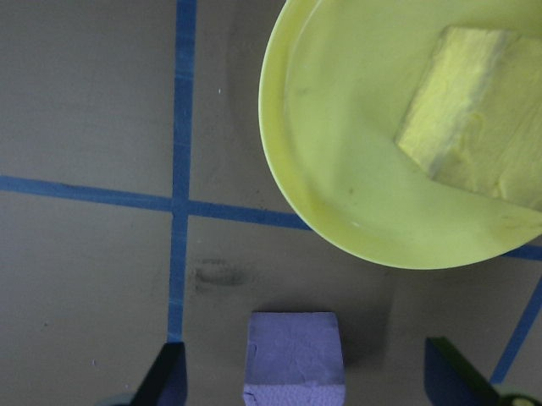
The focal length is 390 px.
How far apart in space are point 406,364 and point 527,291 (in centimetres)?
9.7

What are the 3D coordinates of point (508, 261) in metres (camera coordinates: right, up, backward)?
(0.151, -0.038, -0.251)

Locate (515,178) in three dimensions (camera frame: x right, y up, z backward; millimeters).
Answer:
(101, 10, -164)

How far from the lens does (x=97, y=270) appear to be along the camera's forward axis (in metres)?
0.263

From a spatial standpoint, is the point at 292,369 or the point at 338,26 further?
the point at 292,369

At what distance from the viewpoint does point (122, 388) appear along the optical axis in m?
0.306

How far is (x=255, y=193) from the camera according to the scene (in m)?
0.238

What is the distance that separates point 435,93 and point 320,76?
5.9cm

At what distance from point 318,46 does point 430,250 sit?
134 millimetres

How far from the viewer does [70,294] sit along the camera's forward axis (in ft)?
0.892

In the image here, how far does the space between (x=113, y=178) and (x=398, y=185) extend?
17.0 cm

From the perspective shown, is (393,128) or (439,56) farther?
(393,128)

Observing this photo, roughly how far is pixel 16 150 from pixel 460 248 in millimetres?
269

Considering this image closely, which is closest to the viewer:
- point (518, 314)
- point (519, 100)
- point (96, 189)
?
point (519, 100)

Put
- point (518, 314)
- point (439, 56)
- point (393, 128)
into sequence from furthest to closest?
point (518, 314) > point (393, 128) > point (439, 56)

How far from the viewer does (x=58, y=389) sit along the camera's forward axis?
30.9cm

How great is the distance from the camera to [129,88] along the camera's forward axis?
0.216 metres

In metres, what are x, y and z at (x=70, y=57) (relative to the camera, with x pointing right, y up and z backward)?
(-0.110, 0.078, -0.211)

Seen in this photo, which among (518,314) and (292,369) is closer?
(292,369)

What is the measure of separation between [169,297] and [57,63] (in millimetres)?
160

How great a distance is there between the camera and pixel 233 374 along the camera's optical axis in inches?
11.68

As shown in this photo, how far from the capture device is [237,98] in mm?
217

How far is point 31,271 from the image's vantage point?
0.871 feet
